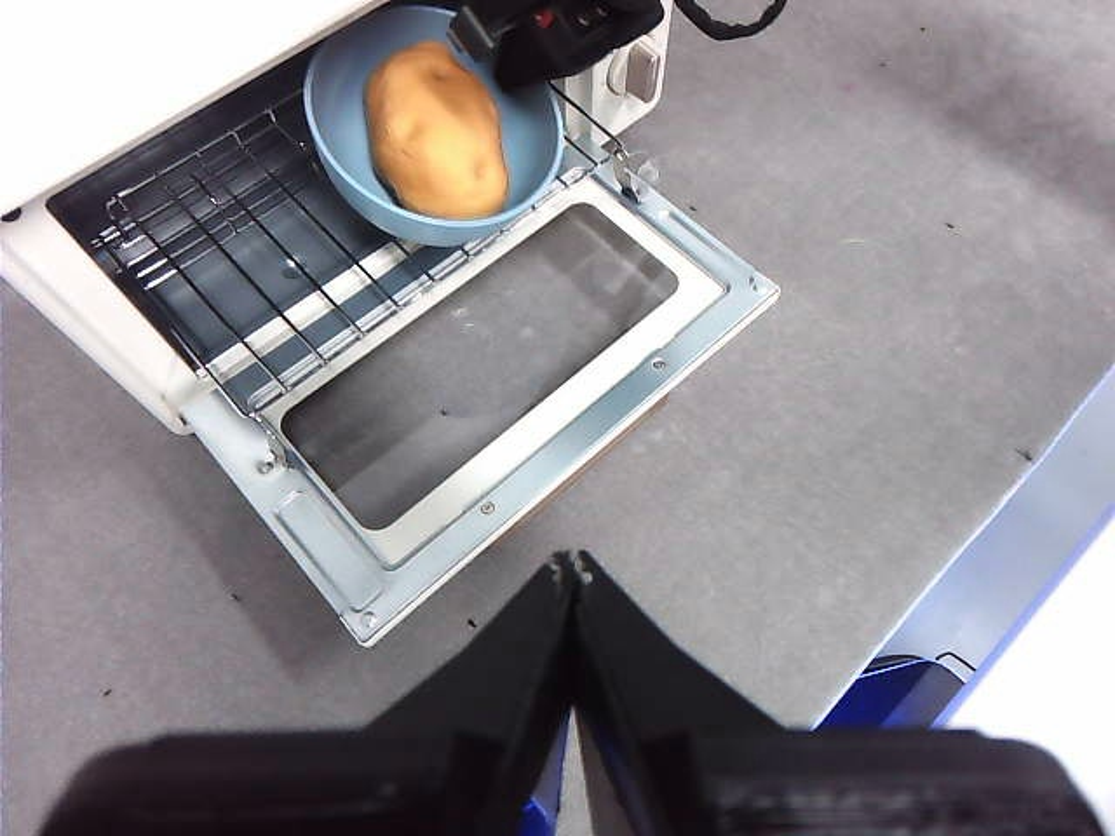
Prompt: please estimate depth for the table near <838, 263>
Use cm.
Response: The camera is 50.4 centimetres from the table near <838, 263>.

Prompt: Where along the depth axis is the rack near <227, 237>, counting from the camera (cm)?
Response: It's about 48.6 centimetres away.

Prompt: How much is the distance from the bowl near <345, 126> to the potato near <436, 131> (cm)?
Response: Best guess: 6.0 centimetres.

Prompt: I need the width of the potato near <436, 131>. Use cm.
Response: 6.7 centimetres, roughly.

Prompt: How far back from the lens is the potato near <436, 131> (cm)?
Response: Around 38.9 centimetres.

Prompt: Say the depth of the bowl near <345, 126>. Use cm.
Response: 41.6 centimetres.

